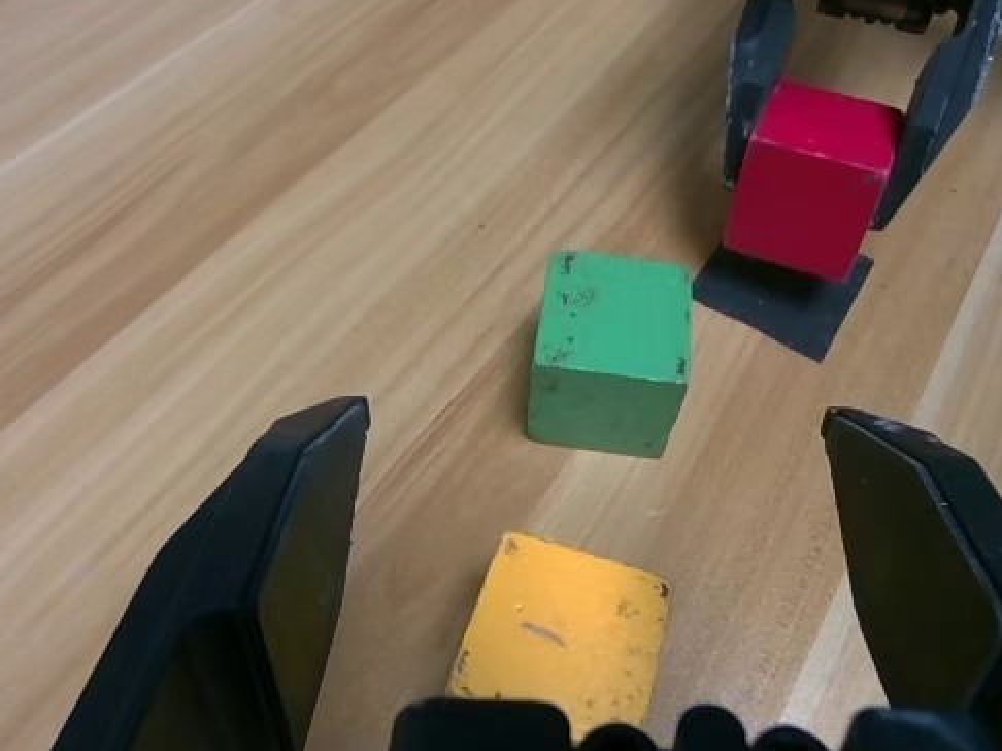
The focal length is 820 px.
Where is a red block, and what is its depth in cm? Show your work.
Location: (821, 147)
Edge pixels: (787, 267), (838, 93)
Size in pixels = √((838 - 787)² + (267 - 93)²) = 181 px
Physical size ≈ 5.2 cm
Depth = focal length · physical size / size in pixels = 820 · 5.2 / 181 = 23.6 cm
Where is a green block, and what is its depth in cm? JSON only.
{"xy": [611, 370], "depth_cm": 20.0}
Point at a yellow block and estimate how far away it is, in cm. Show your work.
Location: (565, 632)
Edge pixels: (475, 610), (655, 670)
Size in pixels = √((655 - 475)² + (670 - 610)²) = 190 px
Physical size ≈ 3.7 cm
Depth = focal length · physical size / size in pixels = 820 · 3.7 / 190 = 16.0 cm
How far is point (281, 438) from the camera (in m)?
0.103
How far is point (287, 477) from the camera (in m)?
0.094
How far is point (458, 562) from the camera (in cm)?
21.0
